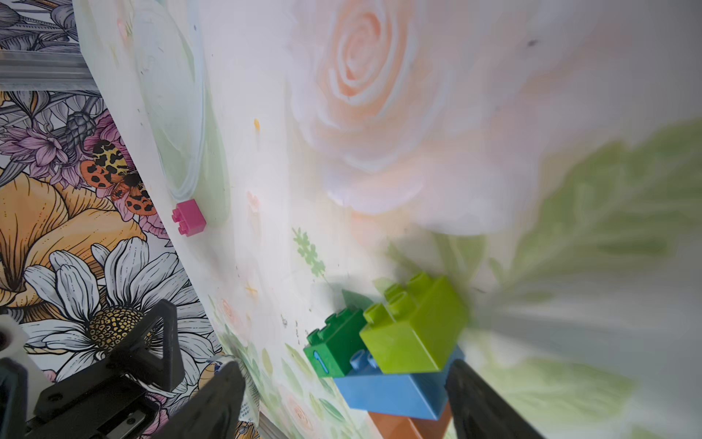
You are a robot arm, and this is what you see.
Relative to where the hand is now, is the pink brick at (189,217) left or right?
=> left
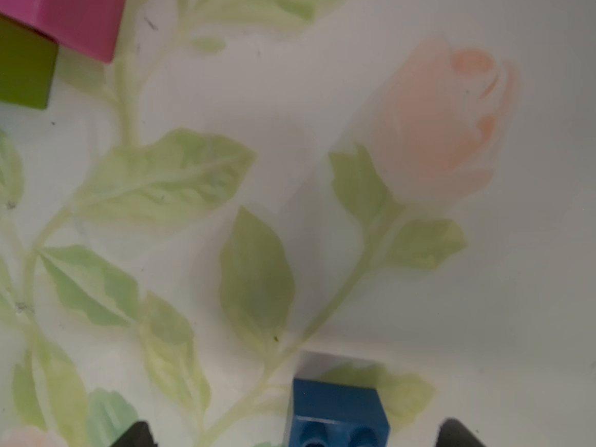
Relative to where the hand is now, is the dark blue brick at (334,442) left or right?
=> right
